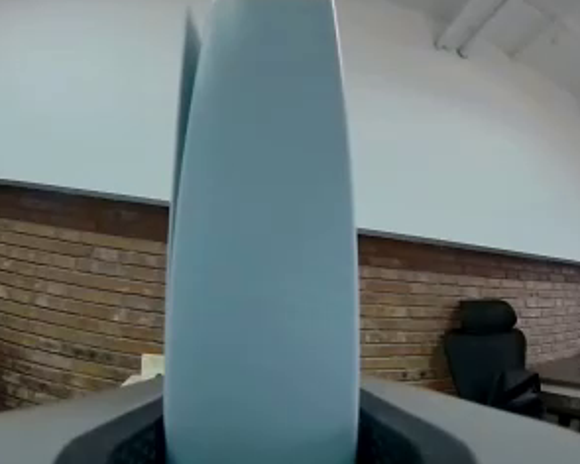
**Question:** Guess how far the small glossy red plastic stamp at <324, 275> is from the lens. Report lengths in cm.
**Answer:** not in view

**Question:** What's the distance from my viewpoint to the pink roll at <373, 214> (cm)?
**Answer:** no pink roll in this image

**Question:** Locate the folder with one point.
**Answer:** <252, 321>

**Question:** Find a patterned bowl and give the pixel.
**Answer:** not found

